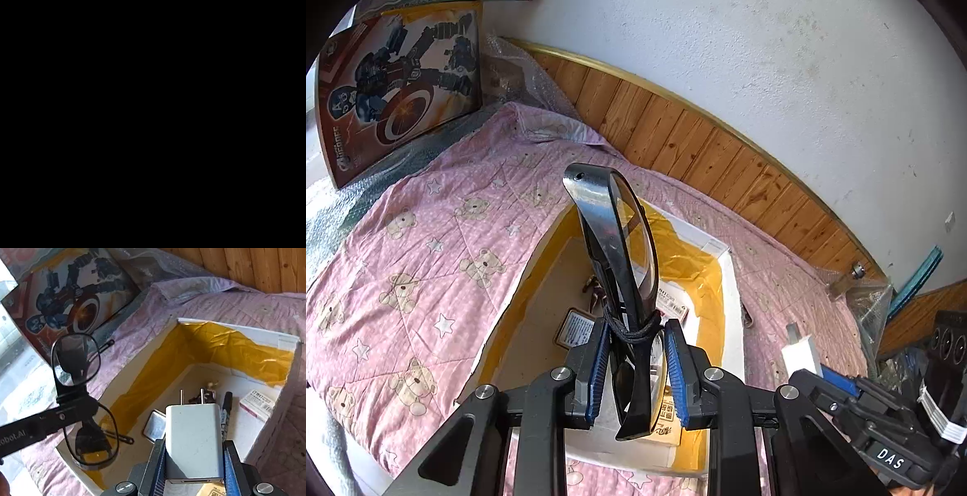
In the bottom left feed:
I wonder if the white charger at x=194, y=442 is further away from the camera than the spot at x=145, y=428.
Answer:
no
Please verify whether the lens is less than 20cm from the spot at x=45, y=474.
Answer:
no
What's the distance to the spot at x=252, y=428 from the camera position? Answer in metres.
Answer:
0.308m
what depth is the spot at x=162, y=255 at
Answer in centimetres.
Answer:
72.3cm
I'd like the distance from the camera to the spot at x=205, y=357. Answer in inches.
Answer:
16.5in
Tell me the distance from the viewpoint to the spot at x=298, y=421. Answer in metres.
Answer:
0.281m
